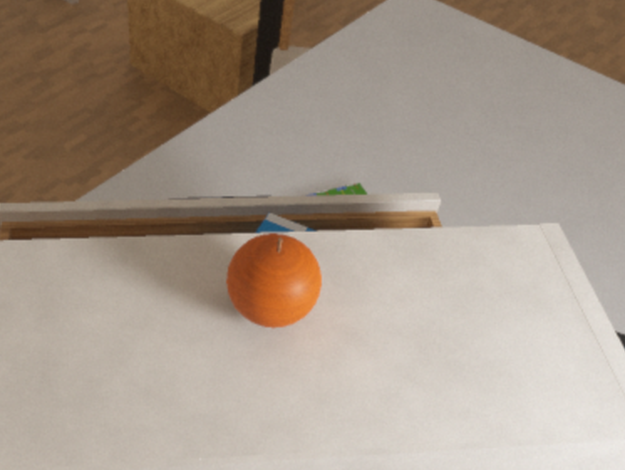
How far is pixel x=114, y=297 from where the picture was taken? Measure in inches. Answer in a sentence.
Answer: The camera's distance to pixel x=114, y=297 comes out to 19in.
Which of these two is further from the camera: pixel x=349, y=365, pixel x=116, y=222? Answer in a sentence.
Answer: In terms of distance to the camera, between pixel x=349, y=365 and pixel x=116, y=222 the larger belongs to pixel x=116, y=222.
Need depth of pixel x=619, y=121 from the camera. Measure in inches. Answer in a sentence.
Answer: From the viewpoint of this photo, pixel x=619, y=121 is 60in away.
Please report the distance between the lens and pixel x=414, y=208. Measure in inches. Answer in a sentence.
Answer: Looking through the camera, pixel x=414, y=208 is about 30in away.
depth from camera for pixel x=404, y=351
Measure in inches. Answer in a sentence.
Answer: Measured from the camera, pixel x=404, y=351 is 20in away.
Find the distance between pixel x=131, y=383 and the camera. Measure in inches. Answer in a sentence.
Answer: In this image, the depth of pixel x=131, y=383 is roughly 18in.
